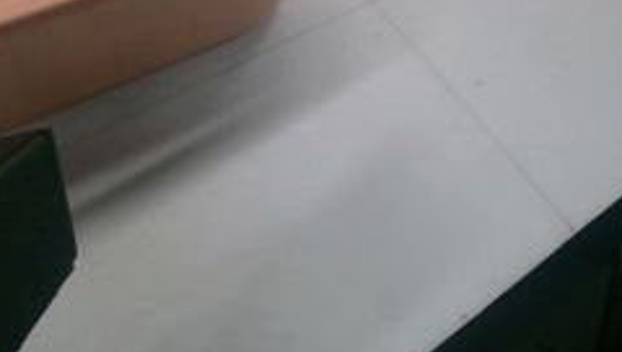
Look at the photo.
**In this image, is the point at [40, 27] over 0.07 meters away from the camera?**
Yes

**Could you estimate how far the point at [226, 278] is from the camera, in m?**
0.153 meters

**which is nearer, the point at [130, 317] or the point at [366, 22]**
The point at [130, 317]

